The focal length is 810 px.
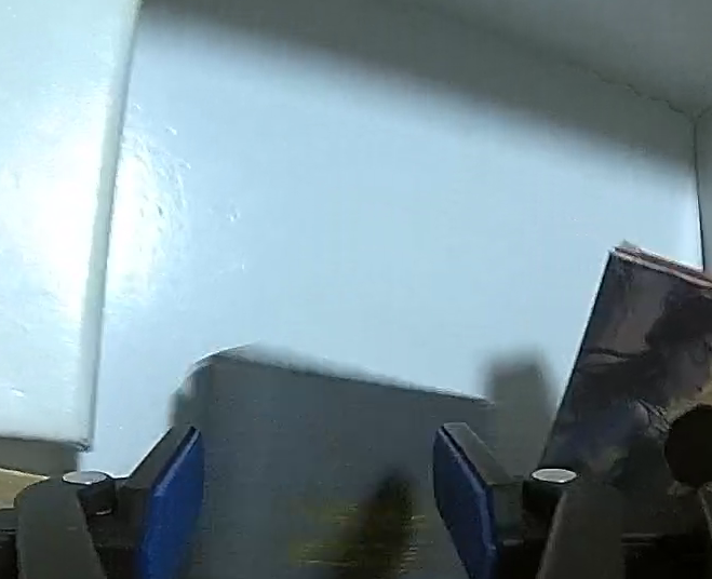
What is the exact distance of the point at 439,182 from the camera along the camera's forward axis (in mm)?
259

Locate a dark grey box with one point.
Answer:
(323, 502)

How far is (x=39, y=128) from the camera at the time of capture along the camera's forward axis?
0.179 meters

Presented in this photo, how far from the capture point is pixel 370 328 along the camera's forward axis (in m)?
0.236

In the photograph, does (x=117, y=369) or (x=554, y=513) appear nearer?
(x=554, y=513)

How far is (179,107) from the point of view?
0.733 feet

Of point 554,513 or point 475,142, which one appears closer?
point 554,513

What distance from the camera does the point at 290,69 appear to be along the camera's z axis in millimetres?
243

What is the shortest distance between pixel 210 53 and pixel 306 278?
7.3 cm

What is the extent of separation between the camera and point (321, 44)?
0.821 feet

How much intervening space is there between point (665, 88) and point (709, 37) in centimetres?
3.9

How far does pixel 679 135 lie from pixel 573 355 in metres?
0.120

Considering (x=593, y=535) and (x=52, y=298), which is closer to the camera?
(x=593, y=535)

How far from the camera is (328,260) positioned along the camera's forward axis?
0.769 feet

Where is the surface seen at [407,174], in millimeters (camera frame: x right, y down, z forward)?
(17, -36, 255)

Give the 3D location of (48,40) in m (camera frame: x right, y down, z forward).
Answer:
(-0.076, -0.062, 0.184)

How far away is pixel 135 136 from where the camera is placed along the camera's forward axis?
8.47 inches

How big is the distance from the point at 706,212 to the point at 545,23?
10.8 centimetres
